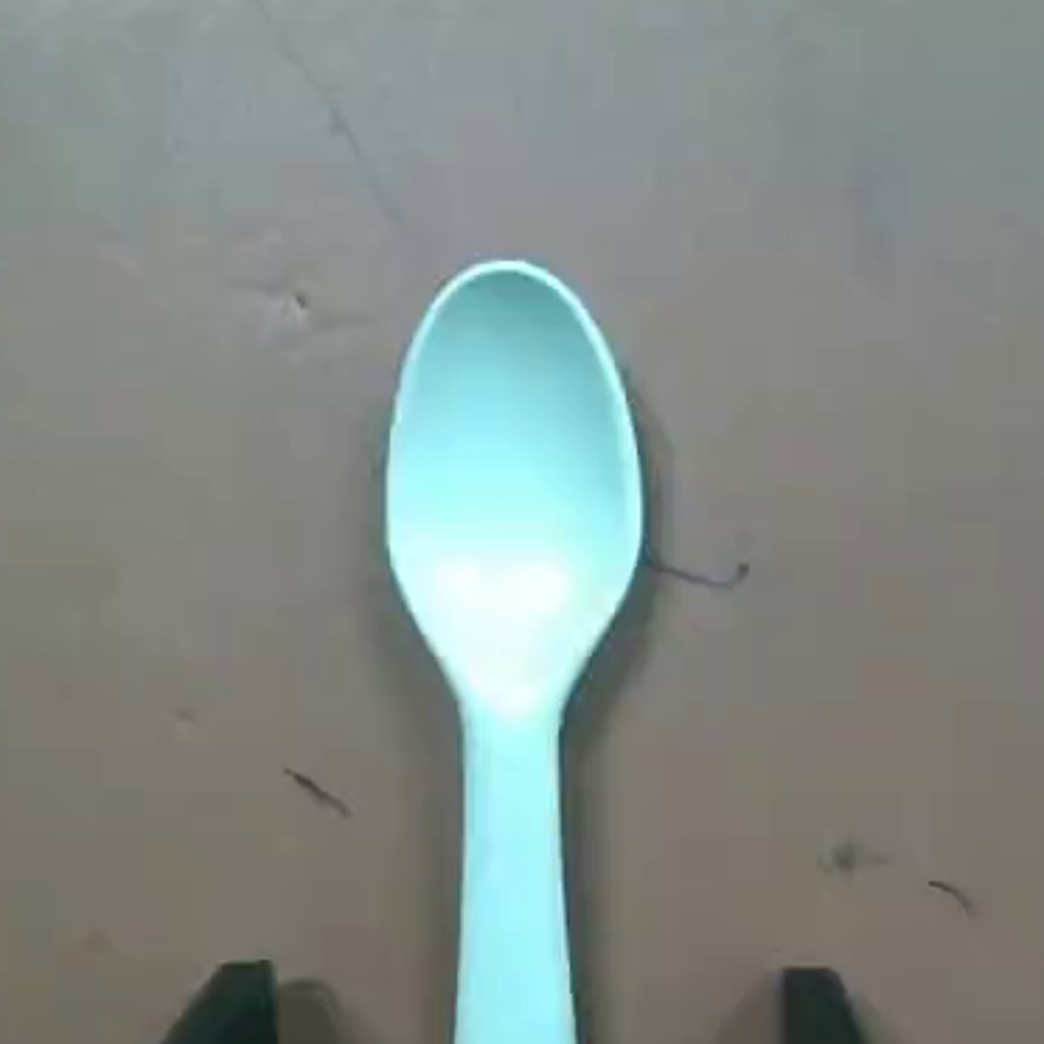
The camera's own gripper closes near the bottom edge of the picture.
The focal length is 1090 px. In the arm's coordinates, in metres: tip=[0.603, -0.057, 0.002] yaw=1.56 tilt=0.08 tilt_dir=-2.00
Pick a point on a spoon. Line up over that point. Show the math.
Spoon: pixel (509, 585)
Going straight down, the gripper lands at: (536, 997)
Offset right in the image: about -0.001 m
Offset up in the image: about 0.060 m
Image right, in the arm's axes = (cos(yaw), sin(yaw)) = (cos(1.56), sin(1.56)) = (0.011, 1.000)
Image up, in the arm's axes = (-sin(yaw), cos(yaw)) = (-1.000, 0.011)
Move = offset right * image right + offset up * image up = -0.001 * (0.011, 1.000) + 0.060 * (-1.000, 0.011) = (-0.060, 0.000) m
New position = tip + move = (0.603, -0.057) + (-0.060, 0.000) = (0.543, -0.057) m
Length of the move = sqrt((-0.060)^2 + 0.000^2) = 0.060 m
Already lined up (within 0.02 m)? 0.060 >= 0.02, so no
